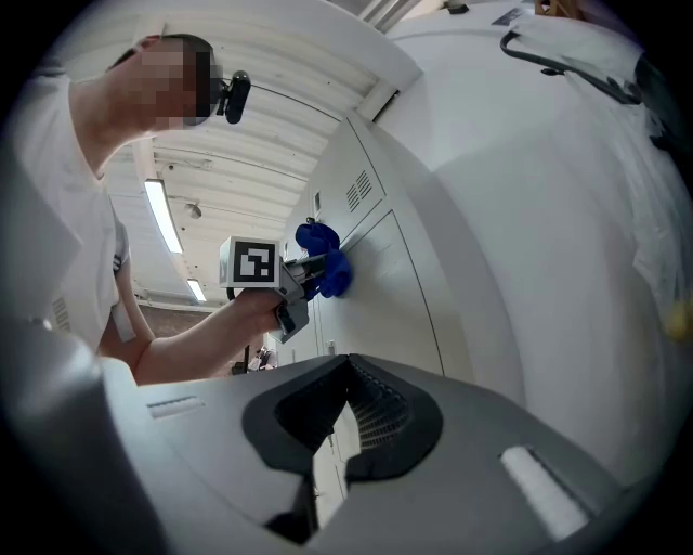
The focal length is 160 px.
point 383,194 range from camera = 23.1 centimeters
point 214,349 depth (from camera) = 16.5 centimeters
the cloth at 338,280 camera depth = 28.2 centimeters
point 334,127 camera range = 117.1 centimeters
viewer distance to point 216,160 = 114.2 centimeters
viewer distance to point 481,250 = 41.2 centimeters
